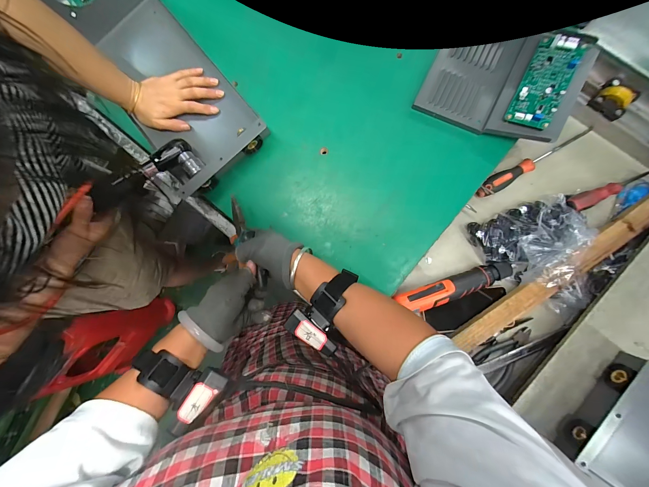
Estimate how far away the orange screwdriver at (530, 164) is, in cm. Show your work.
Edge pixels: (474, 196), (591, 126)
Actual size parallel to the image plane ≈ 24.9 cm
Size in pixels = √((591 − 474)² + (196 − 126)²) = 136 px
Focal length ≈ 280 px
Depth = focal length × actual size / size in pixels = 280 × 24.9 / 136 = 51.3 cm
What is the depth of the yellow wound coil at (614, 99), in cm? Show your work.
Edge pixels: (621, 79), (593, 110)
Actual size parallel to the image plane ≈ 7.0 cm
Size in pixels = √((621 − 593)² + (110 − 79)²) = 42 px
Depth = focal length × actual size / size in pixels = 280 × 7.0 / 42 = 46.7 cm
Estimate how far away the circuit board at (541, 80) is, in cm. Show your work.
Edge pixels: (571, 34), (523, 126)
Actual size parallel to the image plane ≈ 15.3 cm
Size in pixels = √((571 − 523)² + (126 − 34)²) = 104 px
Depth = focal length × actual size / size in pixels = 280 × 15.3 / 104 = 41.2 cm
